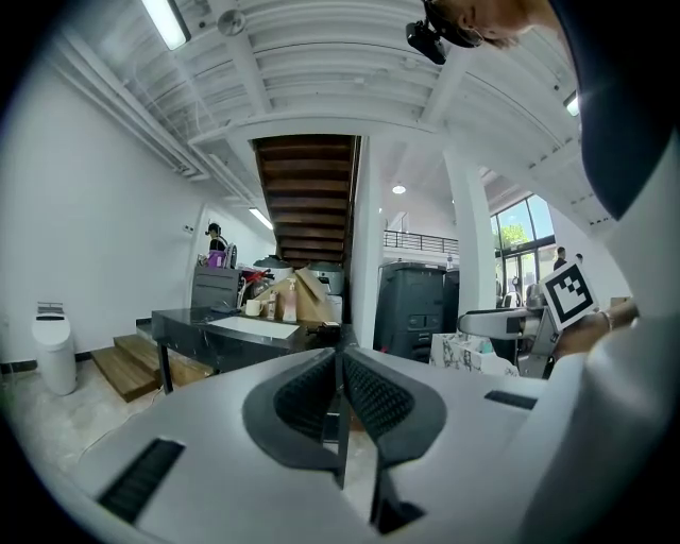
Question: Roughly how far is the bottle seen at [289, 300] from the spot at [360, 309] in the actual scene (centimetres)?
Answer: Approx. 65.5 centimetres.

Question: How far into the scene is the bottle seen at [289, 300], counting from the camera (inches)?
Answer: Approx. 36.6 inches.

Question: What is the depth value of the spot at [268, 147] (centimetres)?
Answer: Approx. 159.1 centimetres.

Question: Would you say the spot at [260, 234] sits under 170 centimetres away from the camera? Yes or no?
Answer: No.

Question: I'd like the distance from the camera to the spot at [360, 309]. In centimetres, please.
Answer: Approx. 135.1 centimetres.

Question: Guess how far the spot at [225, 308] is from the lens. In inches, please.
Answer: Approx. 34.4 inches.

